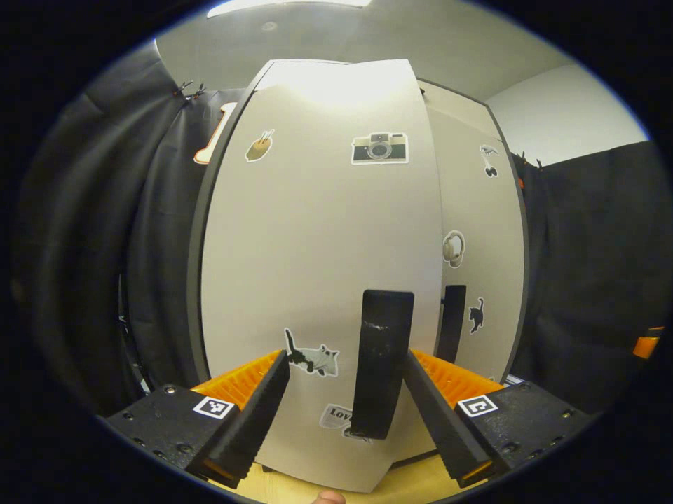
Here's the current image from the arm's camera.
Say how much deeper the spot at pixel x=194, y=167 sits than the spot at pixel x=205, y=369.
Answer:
Approximately 0.346 metres
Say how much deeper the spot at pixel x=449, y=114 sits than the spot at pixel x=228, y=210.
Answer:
Approximately 0.090 metres
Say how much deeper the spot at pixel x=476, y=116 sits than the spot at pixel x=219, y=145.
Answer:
Approximately 0.077 metres
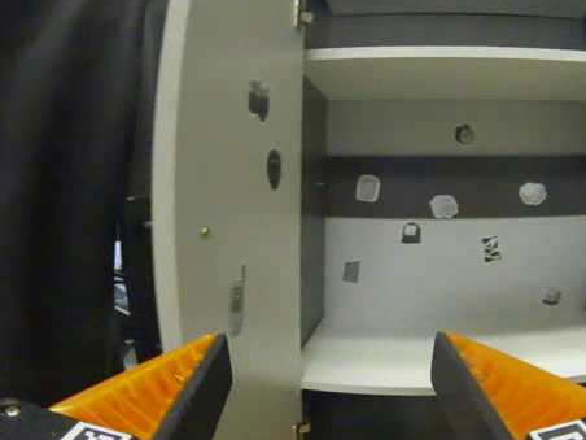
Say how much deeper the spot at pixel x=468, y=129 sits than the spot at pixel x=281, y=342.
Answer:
Approximately 0.247 metres
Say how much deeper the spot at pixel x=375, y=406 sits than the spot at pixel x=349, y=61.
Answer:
Approximately 0.203 metres
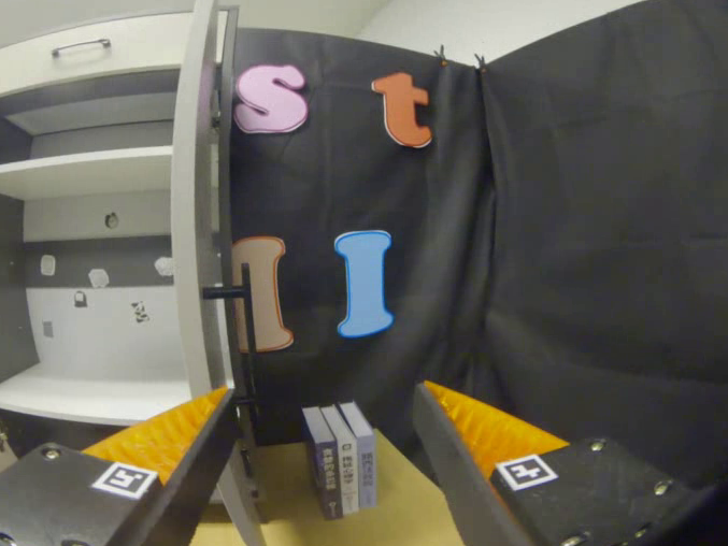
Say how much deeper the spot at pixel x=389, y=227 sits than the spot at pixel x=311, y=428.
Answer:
Approximately 0.333 metres
